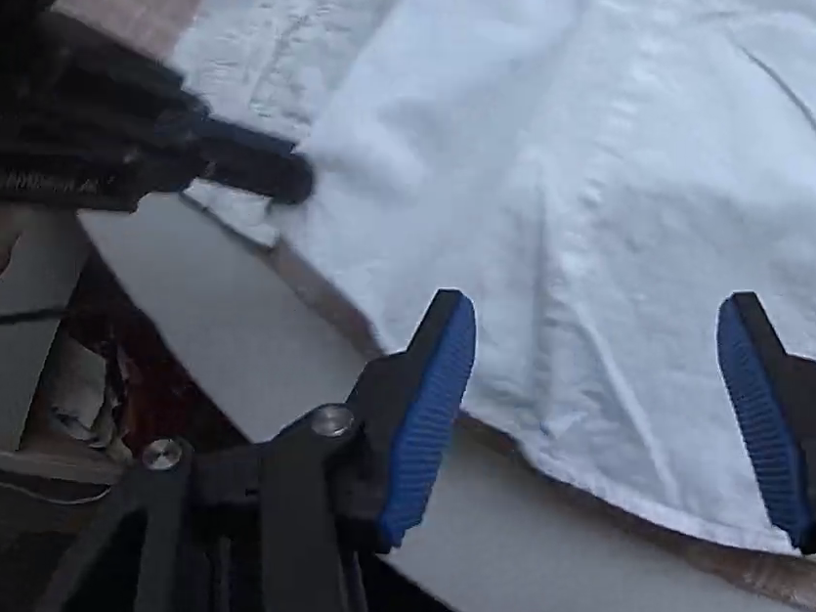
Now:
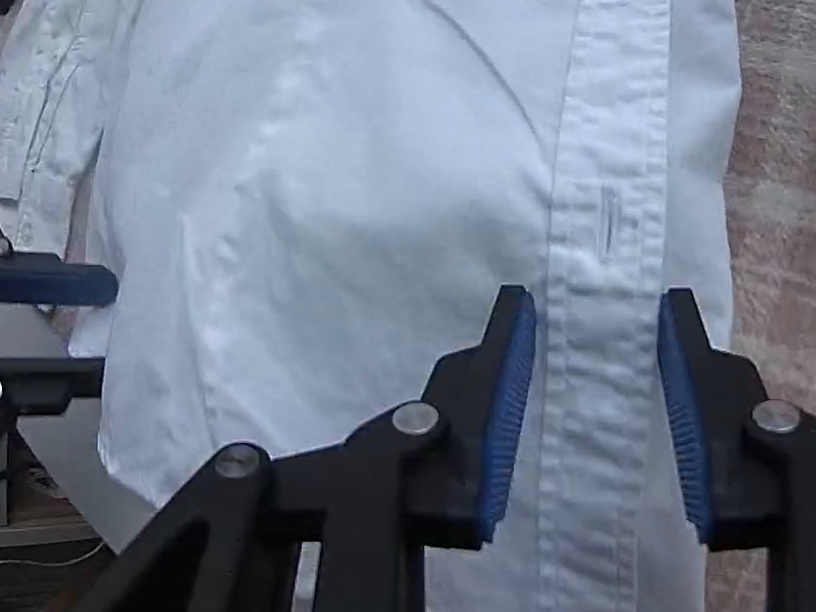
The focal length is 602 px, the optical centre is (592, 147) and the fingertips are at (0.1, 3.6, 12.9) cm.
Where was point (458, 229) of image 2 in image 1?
[798, 216]
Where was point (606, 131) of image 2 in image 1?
out of view
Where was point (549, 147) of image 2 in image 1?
out of view
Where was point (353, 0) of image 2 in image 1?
[688, 35]
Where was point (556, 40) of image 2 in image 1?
out of view
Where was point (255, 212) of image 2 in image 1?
[622, 168]
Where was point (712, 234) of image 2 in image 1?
out of view
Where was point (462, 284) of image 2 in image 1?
[795, 253]
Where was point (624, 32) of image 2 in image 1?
out of view
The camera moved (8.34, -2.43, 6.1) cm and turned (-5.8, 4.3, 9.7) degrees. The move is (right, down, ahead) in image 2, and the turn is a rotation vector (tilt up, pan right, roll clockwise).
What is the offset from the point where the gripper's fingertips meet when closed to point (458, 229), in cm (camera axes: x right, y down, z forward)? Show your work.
In image 1: (798, 216)
Lens distortion: small
Without the rotation = (798, 216) rotated by (5.8, -4.3, -9.7) degrees = (752, 123)
Parallax in x = 752 - 458 = 294 px
Pixels from centre = 752 - 592 = 160 px
Depth = (focal length * move right - pixels from centre * move ahead) / parallax = (602 * 8.34 - 160 * 6.1) / 294 = (5020.68 - 976) / 294 = 4044.68 / 294 = 13.8 cm
Right of the camera = (x - centre x) * depth / focal length = (458 - 592) * 13.8 / 602 = -3.1 cm
Down from the camera = (y - centre y) * depth / focal length = (229 - 147) * 13.8 / 602 = 1.9 cm
Offset = (right, down, depth) - fingertips = (-3.1, 1.9, 13.8) - (0.1, 3.6, 12.9) = (-3.2, -1.7, 0.9) cm
Between the fingers? maybe
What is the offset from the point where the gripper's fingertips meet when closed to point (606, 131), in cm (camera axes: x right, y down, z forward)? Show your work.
In image 1: out of view, so can't triangulate
Depth ~ 13.8 cm
Right of the camera = (x - centre x) * depth / focal length = (606 - 592) * 13.8 / 602 = 0.3 cm
Down from the camera = (y - centre y) * depth / focal length = (131 - 147) * 13.8 / 602 = -0.4 cm
Offset = (right, down, depth) - fingertips = (0.3, -0.4, 13.8) - (0.1, 3.6, 12.9) = (0.2, -4.0, 0.9) cm
Between the fingers? no
